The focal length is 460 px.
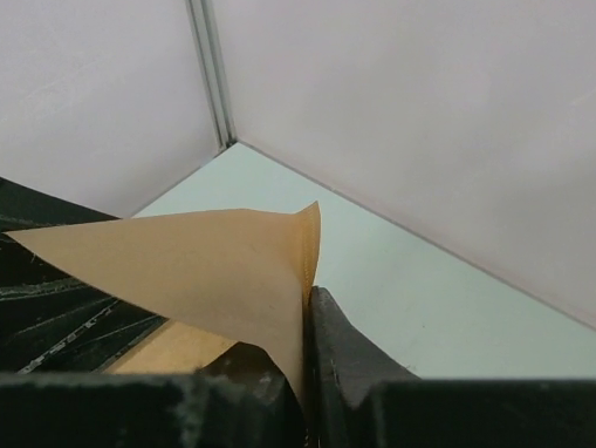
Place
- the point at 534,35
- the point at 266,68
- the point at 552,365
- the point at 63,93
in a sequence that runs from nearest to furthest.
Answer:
1. the point at 534,35
2. the point at 552,365
3. the point at 63,93
4. the point at 266,68

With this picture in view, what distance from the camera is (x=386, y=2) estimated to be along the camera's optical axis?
540 millimetres

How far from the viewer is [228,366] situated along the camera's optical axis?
8.4 cm

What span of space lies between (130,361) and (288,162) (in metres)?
0.727

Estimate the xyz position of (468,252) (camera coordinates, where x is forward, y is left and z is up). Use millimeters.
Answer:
(680, -257, -43)

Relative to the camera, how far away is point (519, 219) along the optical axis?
1.924 feet

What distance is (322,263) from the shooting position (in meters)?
0.702

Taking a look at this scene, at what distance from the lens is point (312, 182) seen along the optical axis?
82.9cm

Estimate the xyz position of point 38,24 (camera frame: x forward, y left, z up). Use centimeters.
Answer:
(60.5, 33.5, 25.7)

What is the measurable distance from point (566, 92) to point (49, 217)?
1.629ft

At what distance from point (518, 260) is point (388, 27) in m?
0.355

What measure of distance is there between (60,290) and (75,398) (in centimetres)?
10.9

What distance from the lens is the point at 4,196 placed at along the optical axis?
0.388 ft

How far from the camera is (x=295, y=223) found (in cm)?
17.7

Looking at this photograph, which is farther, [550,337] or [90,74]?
[90,74]

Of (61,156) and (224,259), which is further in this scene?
(61,156)

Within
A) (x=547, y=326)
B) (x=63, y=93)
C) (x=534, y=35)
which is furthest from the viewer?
(x=63, y=93)

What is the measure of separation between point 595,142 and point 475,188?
6.22 inches

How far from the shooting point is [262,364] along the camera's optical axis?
0.278ft

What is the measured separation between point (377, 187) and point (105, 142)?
0.447 m

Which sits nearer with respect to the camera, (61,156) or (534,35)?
(534,35)

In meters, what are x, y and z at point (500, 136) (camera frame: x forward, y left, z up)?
(0.538, -0.239, 0.103)

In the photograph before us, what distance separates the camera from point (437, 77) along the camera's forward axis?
0.550 meters
